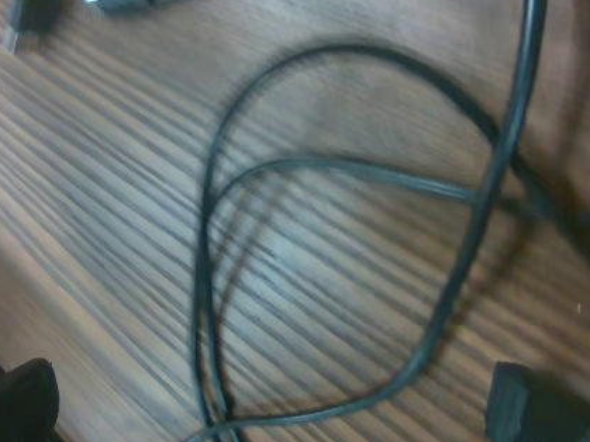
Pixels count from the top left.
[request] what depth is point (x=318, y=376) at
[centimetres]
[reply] Maybe 13.9 cm.
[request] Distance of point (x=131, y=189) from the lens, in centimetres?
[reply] 16.6 cm from the camera.
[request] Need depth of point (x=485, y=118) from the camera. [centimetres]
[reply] Estimated at 9.6 cm.
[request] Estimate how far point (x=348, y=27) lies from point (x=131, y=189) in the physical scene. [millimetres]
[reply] Around 100 mm, point to point.
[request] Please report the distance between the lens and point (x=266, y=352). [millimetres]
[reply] Roughly 149 mm from the viewpoint.
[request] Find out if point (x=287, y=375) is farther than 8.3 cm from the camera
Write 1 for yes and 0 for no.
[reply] 1
